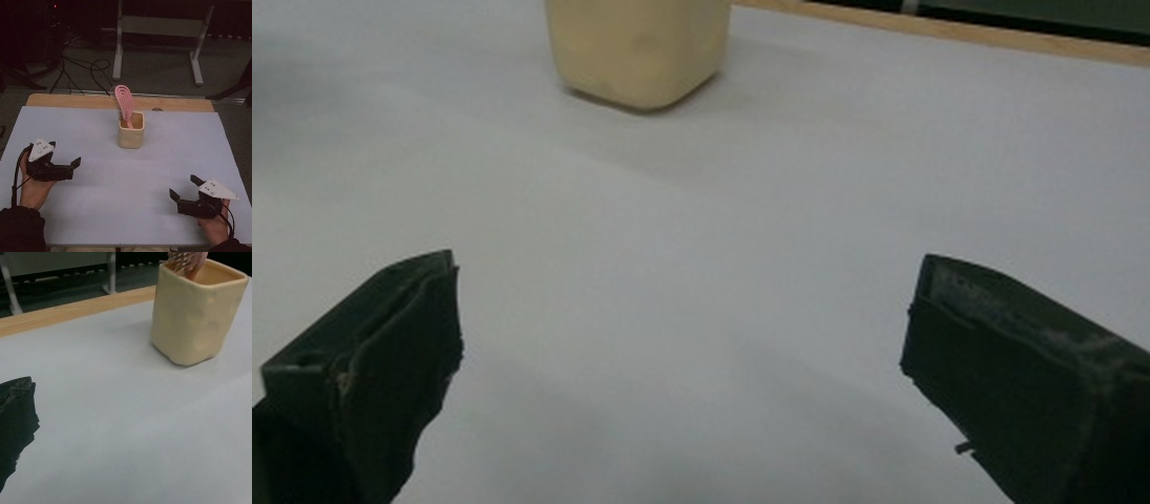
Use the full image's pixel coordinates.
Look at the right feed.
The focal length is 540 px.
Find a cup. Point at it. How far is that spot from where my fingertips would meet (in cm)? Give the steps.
Where the fingertips would meet: pixel (669, 282), depth ≈ 11.2 cm
Cup: pixel (641, 18), depth ≈ 25.4 cm
Forward = object depth − fingertip depth = 25.4 − 11.2 = 14.2 cm
Right of the fingertips ≈ -0.2 cm
Down from the fingertips ≈ -11.7 cm
Distance = √(forward² + right² + down²) = √(14.2² + (-0.2)² + (-11.7)²) = 18.4 cm
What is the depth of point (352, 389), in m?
0.062
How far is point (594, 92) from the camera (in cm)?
30.0
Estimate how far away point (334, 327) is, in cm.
6.7
